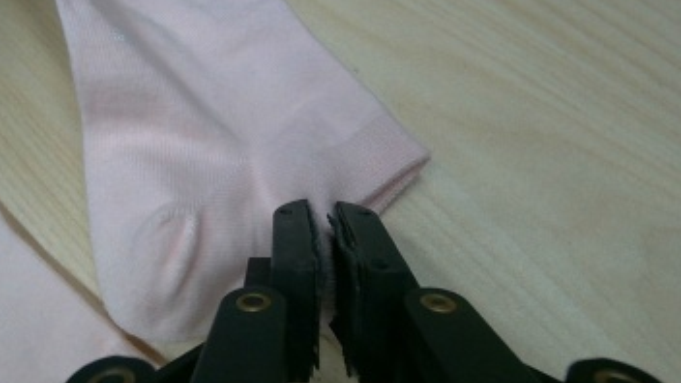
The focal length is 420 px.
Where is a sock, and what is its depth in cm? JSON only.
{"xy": [236, 128], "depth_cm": 10.8}
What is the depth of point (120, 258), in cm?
9.7
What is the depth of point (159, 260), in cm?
9.6
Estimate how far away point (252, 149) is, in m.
0.104
